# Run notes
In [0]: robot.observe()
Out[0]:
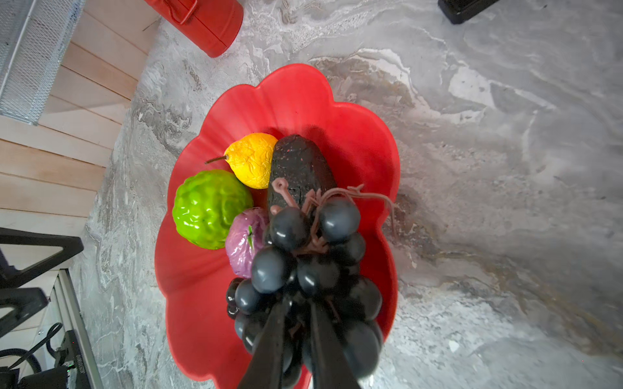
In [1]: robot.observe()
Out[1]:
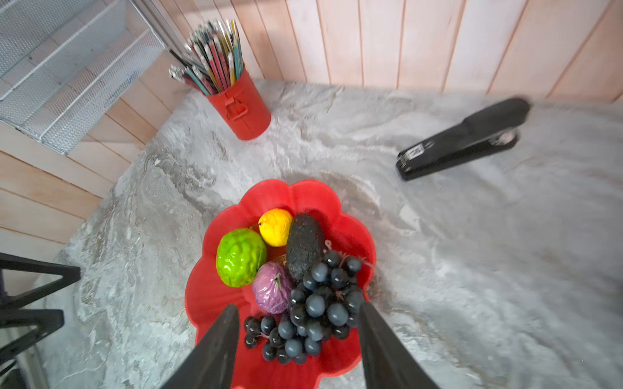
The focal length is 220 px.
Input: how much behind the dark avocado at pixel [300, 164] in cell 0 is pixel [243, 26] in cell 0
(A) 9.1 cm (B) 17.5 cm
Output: B
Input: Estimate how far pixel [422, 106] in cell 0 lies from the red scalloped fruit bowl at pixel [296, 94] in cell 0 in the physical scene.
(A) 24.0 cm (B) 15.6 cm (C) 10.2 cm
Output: C
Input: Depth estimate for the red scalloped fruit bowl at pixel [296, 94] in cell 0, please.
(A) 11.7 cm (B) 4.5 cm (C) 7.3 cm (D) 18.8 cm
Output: D
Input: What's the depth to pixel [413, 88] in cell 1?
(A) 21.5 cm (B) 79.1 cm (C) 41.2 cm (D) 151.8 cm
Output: C
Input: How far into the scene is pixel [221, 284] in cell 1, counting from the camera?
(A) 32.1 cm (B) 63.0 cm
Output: A
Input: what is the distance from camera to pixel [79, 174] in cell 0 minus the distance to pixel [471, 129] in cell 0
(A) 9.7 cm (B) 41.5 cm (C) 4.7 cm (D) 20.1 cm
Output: B
